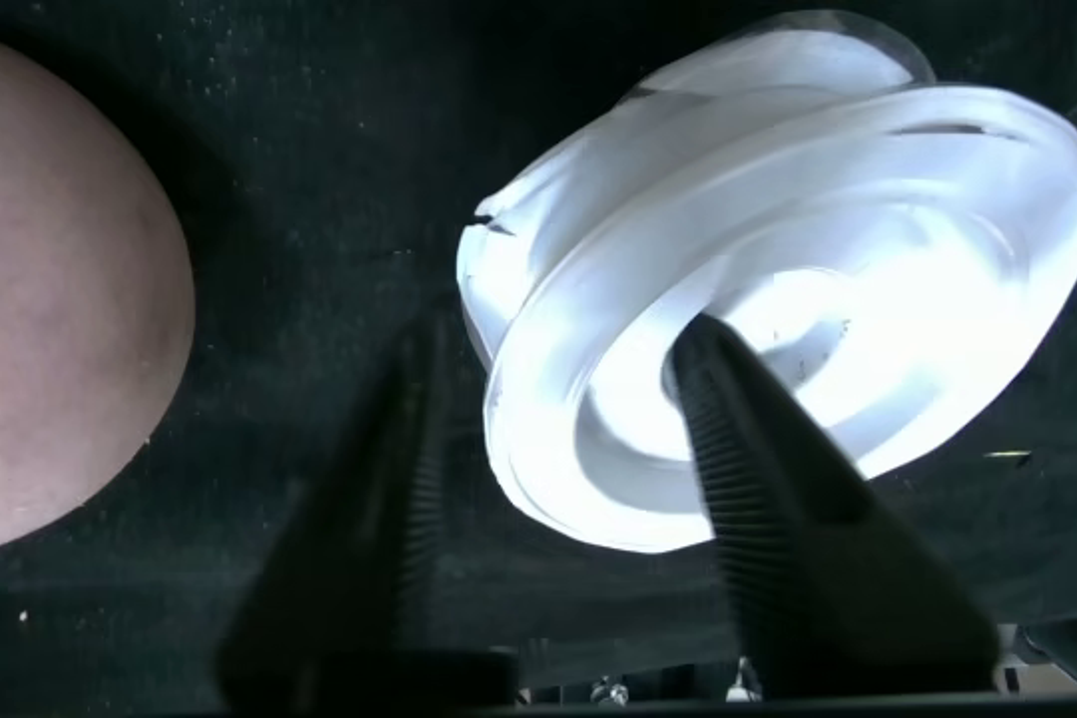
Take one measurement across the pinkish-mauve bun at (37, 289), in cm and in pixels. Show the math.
True size ≈ 5.7 cm
Edge pixels: (37, 64), (37, 529)
Size in pixels = 529 - 64 = 465 px
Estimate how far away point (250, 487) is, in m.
0.159
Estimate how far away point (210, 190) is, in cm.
10.3
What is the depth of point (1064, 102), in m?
0.119
